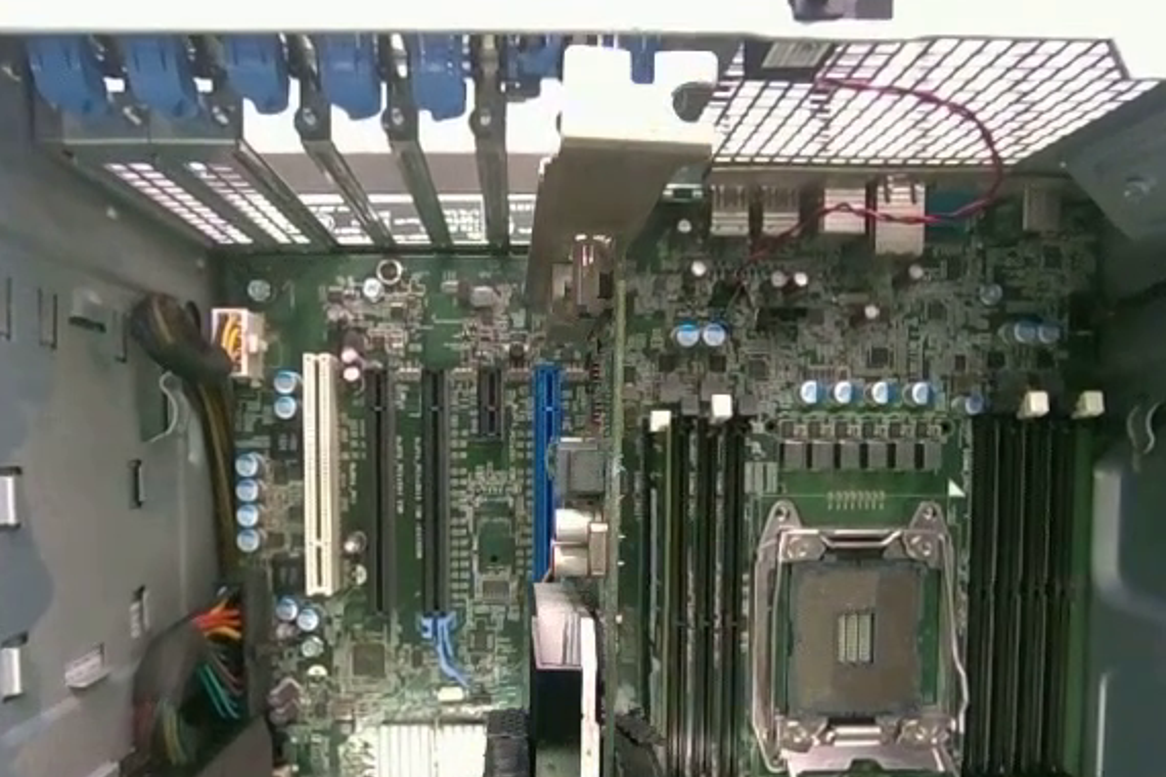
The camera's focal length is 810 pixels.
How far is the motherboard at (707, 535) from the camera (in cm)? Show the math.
Real size ≈ 31.4 cm
Opposite edges: (238, 517), (1080, 551)
Size in the image = √((1080 − 238)² + (551 − 517)²) = 843 px
Distance = focal length × real size / size in the image = 810 × 31.4 / 843 = 30.2 cm
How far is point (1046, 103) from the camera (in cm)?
20.9
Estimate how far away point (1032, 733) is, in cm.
30.2
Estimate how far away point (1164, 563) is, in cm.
27.2
